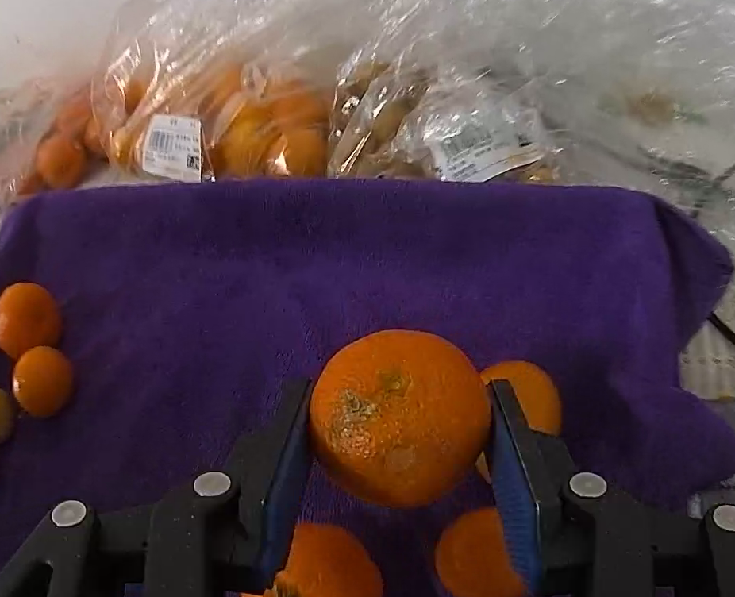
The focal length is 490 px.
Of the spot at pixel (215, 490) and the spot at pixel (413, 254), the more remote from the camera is the spot at pixel (413, 254).
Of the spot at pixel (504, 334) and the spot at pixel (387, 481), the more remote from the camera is the spot at pixel (504, 334).
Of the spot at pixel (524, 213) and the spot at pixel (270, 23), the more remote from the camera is the spot at pixel (270, 23).
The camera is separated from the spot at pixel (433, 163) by 0.207 m.
